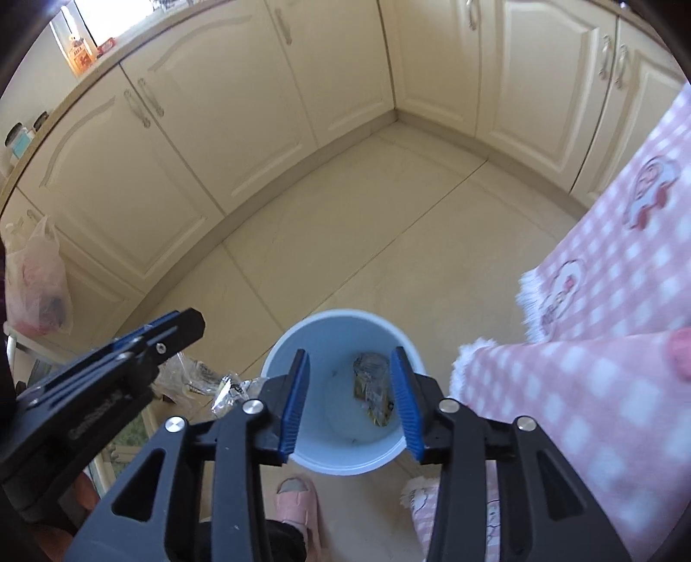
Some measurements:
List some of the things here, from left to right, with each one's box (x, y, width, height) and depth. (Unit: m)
light blue plastic bucket: [261, 310, 164, 166]; 0.500 m
pink slipper: [274, 474, 47, 88]; 0.424 m
crumpled clear plastic wrapper: [353, 352, 41, 75]; 0.534 m

